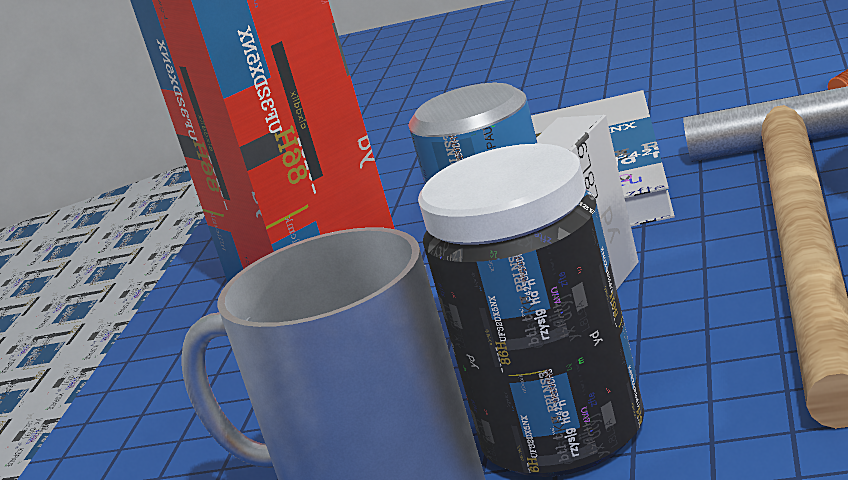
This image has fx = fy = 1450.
Prompt: What is the distance between the mug at column 339, row 364 and the jar at column 532, row 309, measured point to point? Tell me briefly.
Response: I'd say 7.8 cm.

Prompt: I want the depth gap: how far behind the mug at column 339, row 364 is the spot at pixel column 841, row 92? Tell me briefly.
Response: The spot at pixel column 841, row 92 sits 29.2 cm further back.

Prompt: Determine the distance from the spot at pixel column 249, row 387 to the spot at pixel column 778, row 392. Tell me briefly.
Response: The distance is about 22.1 cm.

Prompt: Give me the range from the camera to the jar at column 532, row 309. Tell me briefly.
Response: About 55.7 cm.

Prompt: Which is closer to where the photo was taken from, the spot at pixel column 249, row 387 or the spot at pixel column 327, row 205? Tell me briefly.
Response: The spot at pixel column 249, row 387 is in front.

Prompt: How far off is the spot at pixel column 285, row 113 from whoever took this picture? Tell me briefly.
Response: I'd estimate 78.5 cm.

Prompt: Please identify which of the spot at pixel column 778, row 392 and the spot at pixel column 272, row 129 is nearest the camera. Tell me briefly.
Response: The spot at pixel column 778, row 392 is nearer.

